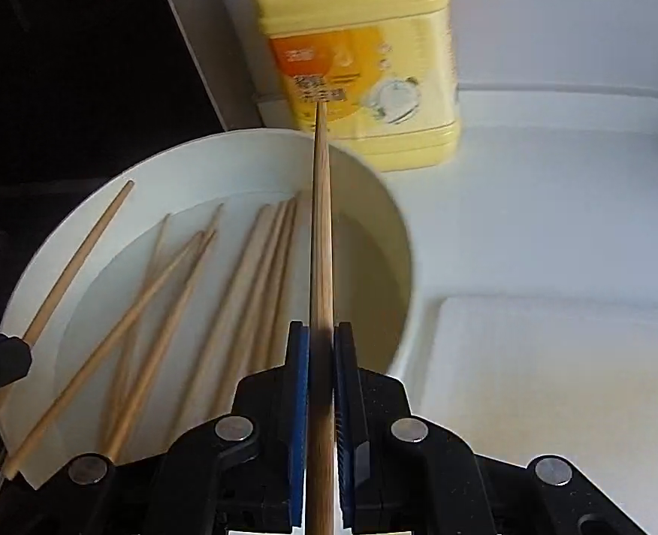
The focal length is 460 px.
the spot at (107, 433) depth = 0.264 metres
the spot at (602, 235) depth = 0.301 metres
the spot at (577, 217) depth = 0.317 metres
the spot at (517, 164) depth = 0.367 metres
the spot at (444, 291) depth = 0.306 metres
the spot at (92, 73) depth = 0.370 metres
